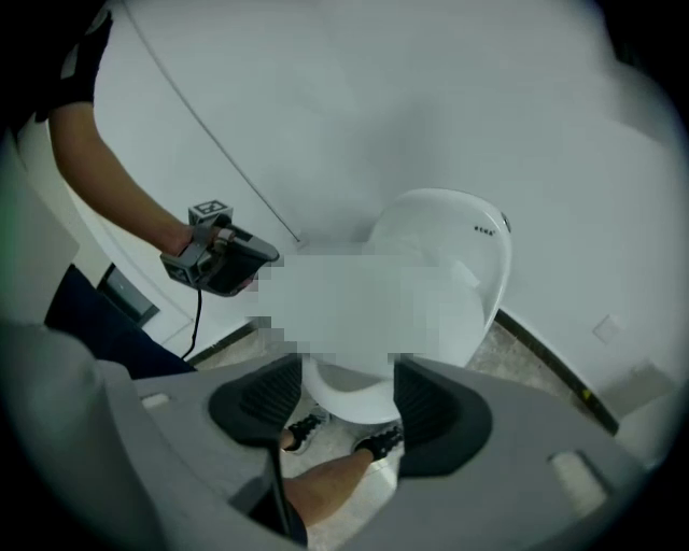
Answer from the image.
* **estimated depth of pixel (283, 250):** 90.8 cm.
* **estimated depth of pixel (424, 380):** 6.1 cm.
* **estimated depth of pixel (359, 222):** 105.0 cm.
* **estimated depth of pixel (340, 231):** 102.4 cm.
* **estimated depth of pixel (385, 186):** 88.5 cm.
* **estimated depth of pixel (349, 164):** 82.5 cm.
